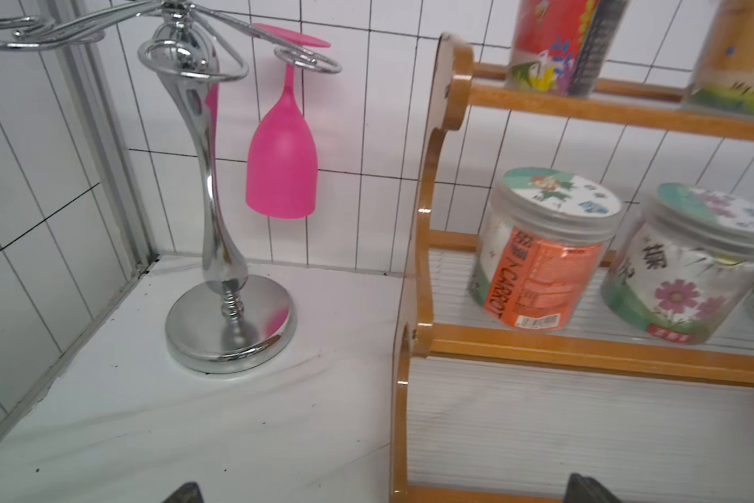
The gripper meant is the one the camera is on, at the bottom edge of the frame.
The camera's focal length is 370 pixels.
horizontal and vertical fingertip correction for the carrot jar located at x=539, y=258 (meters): 0.100 to the right and 0.000 up
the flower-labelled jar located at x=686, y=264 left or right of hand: right
